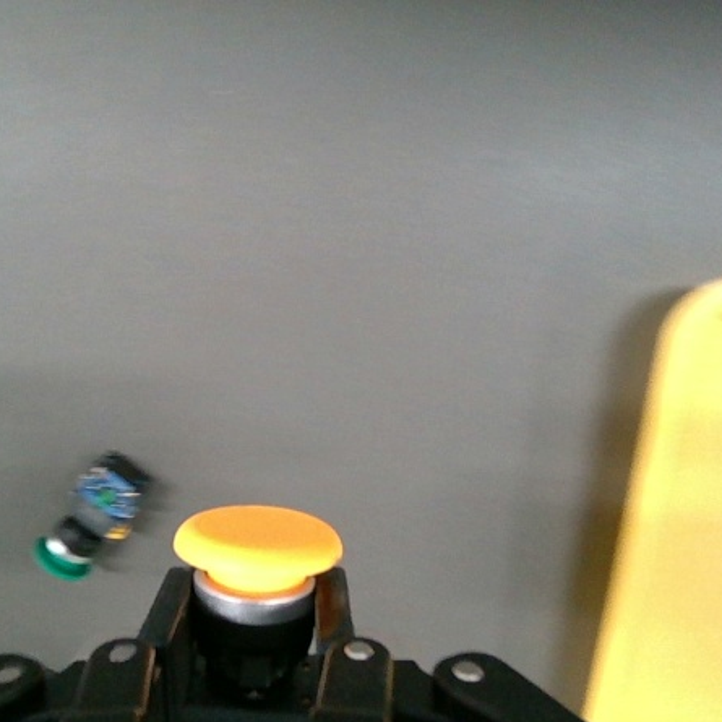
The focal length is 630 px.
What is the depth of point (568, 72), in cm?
33.8
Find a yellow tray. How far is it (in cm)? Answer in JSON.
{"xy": [695, 666], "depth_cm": 40.9}
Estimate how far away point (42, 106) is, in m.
0.360
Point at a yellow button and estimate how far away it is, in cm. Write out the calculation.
Location: (258, 550)
Opposite edges: (176, 551), (341, 551)
Apparent size = 341 - 176 = 165 px
True size ≈ 3.8 cm
Distance = focal length · true size / apparent size = 630 · 3.8 / 165 = 14.5 cm
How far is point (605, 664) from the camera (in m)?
0.383
